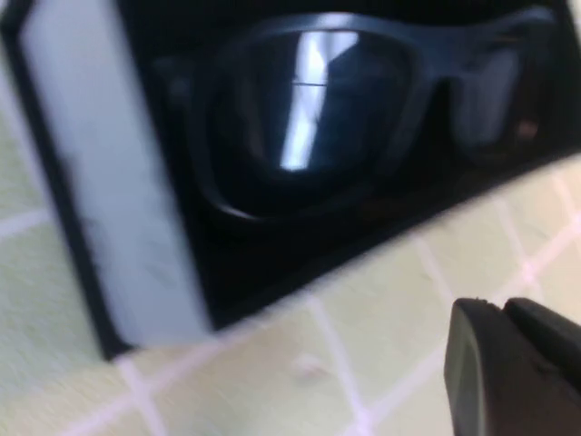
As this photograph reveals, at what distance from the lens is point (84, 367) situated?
10.2cm

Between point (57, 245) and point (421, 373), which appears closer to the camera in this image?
point (57, 245)

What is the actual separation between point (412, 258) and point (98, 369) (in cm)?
8.8

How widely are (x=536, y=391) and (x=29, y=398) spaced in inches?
3.22

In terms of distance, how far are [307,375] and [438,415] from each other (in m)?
0.04

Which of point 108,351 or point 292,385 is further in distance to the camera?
point 292,385

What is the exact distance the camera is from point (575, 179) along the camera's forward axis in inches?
8.31

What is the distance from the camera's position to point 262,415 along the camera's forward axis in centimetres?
11.9

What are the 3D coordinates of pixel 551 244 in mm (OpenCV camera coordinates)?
(93, 7, 194)

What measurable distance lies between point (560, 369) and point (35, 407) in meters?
0.09

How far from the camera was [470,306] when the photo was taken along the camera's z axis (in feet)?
0.36

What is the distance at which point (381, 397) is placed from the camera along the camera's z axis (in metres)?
0.14

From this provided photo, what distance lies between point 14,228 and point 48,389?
0.096ft

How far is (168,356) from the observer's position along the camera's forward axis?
0.11 m

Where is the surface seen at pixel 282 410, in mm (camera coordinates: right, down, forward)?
(-1, 41, 122)

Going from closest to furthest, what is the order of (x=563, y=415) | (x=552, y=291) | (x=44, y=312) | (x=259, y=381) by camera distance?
(x=563, y=415)
(x=44, y=312)
(x=259, y=381)
(x=552, y=291)

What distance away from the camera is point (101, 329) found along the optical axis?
0.341 ft

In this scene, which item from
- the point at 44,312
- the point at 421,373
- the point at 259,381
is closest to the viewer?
the point at 44,312

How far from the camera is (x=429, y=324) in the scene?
0.500ft

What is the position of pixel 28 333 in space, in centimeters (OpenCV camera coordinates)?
(-4.6, 1.9, 9.8)

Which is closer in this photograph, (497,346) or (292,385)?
(497,346)

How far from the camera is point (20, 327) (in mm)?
97
